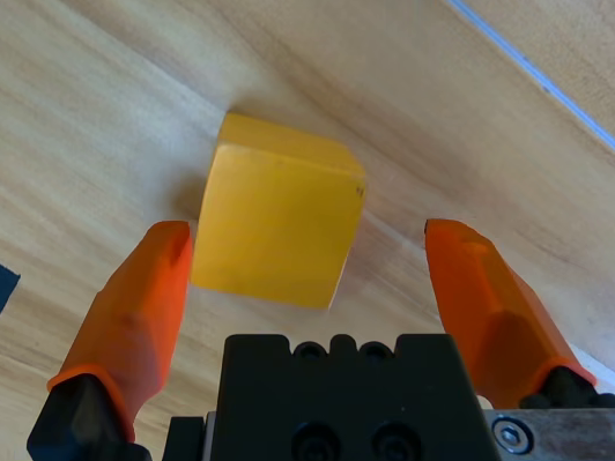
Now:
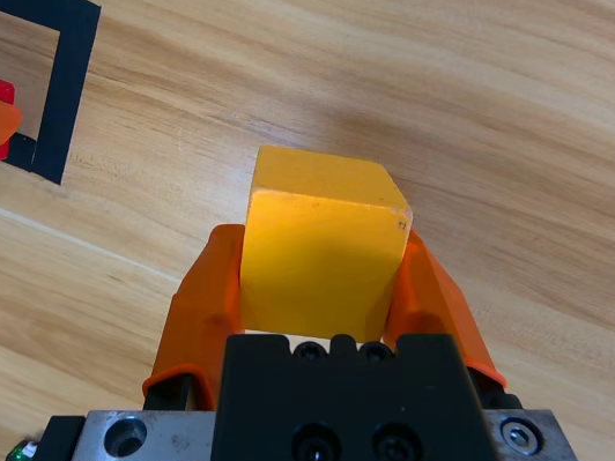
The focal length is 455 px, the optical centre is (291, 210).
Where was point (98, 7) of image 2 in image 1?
[15, 275]
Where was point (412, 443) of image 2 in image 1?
on the gripper
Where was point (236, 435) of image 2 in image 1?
on the gripper
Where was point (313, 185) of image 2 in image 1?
moved
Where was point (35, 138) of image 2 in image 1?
out of view
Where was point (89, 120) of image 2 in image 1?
out of view
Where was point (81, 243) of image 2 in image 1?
out of view
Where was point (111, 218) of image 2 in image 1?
out of view
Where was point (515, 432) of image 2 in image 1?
on the gripper
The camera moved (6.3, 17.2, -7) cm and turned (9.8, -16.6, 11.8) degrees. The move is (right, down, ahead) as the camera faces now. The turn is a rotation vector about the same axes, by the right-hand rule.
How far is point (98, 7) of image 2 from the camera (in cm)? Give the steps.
Same point in image 1: (15, 275)
Lens distortion: small
Corrected for the turn = (15, 275) rotated by (-9.8, 16.6, -11.8) degrees = (188, 384)
Disparity in y = 384 - 7 = 377 px
Pixels from centre = 384 - 210 = 174 px
Depth = (focal length · move down - pixels from centre · move ahead) / disparity = (455 · 17.2 - 174 · (-7)) / 377 = (7826 - (-1218)) / 377 = 9044 / 377 = 24.0 cm
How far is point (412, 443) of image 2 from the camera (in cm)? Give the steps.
Same point in image 1: it moves with the camera, so can't triangulate
Depth ≈ 6.6 cm
